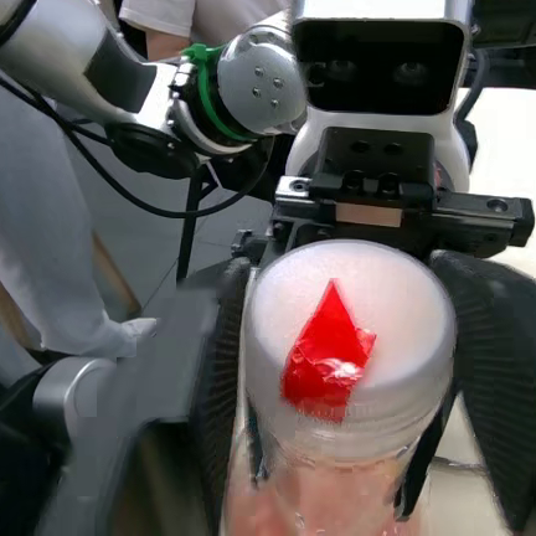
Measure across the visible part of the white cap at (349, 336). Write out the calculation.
Physical size ≈ 4.2 cm
Endpoints: (349, 241), (349, 459)
Size in pixels = 459 − 241 = 218 px
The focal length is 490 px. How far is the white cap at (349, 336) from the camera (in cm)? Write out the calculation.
Distance = focal length × physical size / size in pixels = 490 × 4.2 / 218 = 9.4 cm
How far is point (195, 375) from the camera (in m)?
0.06
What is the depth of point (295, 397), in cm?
8.1
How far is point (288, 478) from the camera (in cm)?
10.0
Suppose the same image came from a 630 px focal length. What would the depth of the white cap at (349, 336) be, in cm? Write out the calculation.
Distance = focal length × physical size / size in pixels = 630 × 4.2 / 218 = 12.1 cm
